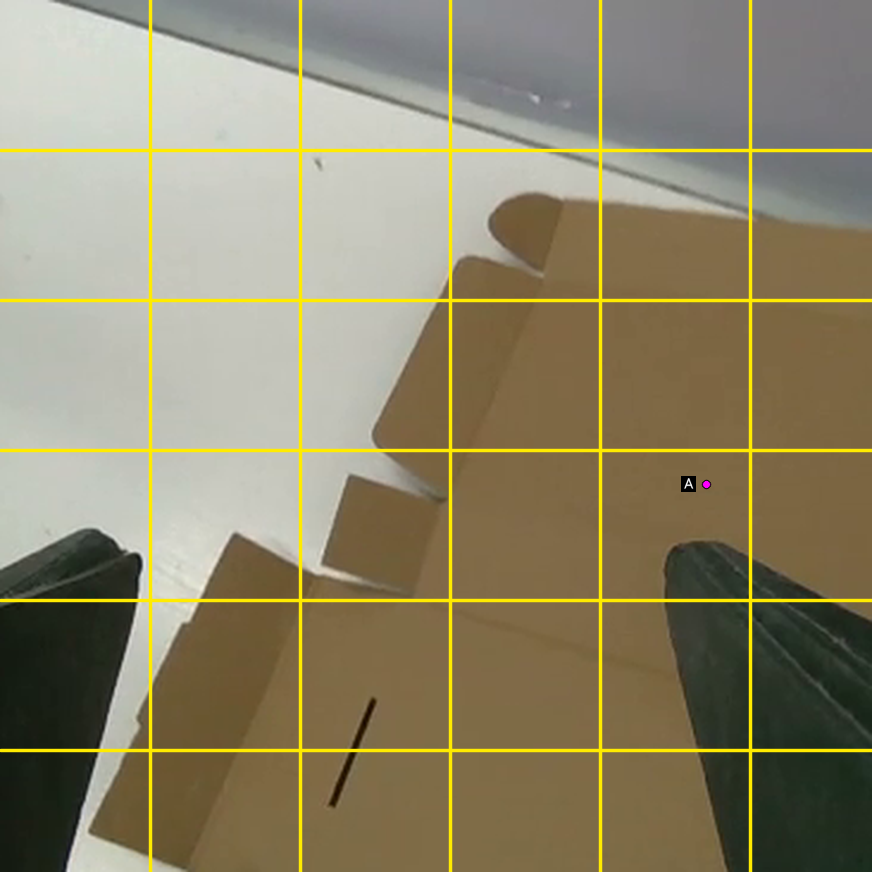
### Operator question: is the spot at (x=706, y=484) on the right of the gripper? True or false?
True.

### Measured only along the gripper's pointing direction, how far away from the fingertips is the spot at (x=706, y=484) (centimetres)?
Still 24.4cm.

